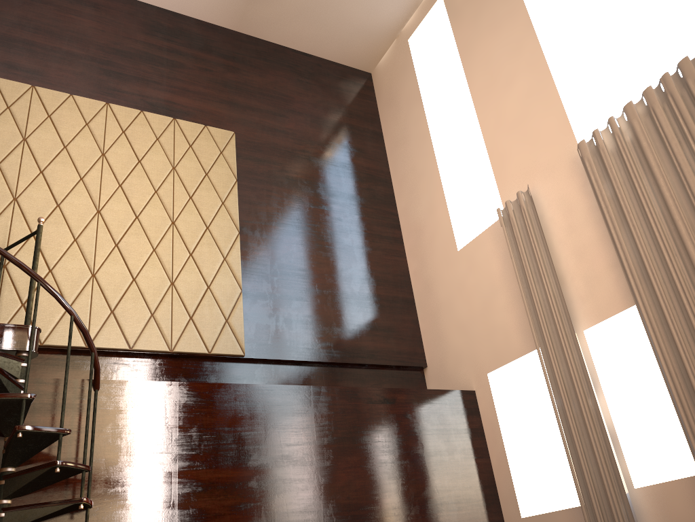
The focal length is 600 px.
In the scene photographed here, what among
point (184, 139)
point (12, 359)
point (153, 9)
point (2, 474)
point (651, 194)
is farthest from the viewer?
point (153, 9)

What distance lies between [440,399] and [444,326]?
882 millimetres

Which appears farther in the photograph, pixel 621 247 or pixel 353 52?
pixel 353 52

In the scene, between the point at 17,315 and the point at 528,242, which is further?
the point at 528,242

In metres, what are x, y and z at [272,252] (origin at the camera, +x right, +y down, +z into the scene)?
(-0.70, -0.08, 5.60)

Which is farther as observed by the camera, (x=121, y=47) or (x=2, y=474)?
(x=121, y=47)

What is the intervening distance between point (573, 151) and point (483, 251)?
1.18 m

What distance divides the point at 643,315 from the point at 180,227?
3663mm

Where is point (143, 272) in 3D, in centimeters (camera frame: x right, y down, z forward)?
(-165, 9, 487)

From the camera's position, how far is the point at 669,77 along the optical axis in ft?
12.5

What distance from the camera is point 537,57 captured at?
502 centimetres

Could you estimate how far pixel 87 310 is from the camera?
4510 millimetres

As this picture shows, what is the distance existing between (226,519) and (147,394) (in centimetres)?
93

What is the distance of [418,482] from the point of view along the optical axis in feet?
14.8

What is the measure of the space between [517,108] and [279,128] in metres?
2.51

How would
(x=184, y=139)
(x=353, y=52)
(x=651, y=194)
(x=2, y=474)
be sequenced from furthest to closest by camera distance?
(x=353, y=52), (x=184, y=139), (x=651, y=194), (x=2, y=474)

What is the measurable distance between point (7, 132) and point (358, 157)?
3452 mm

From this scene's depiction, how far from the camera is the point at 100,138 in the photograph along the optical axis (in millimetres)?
5258

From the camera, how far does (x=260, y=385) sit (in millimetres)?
4281

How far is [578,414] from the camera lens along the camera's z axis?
164 inches

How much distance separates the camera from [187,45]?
6.33 m

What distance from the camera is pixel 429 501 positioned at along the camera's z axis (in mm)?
4485

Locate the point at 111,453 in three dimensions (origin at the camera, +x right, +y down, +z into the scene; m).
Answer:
(-1.42, 1.15, 3.62)
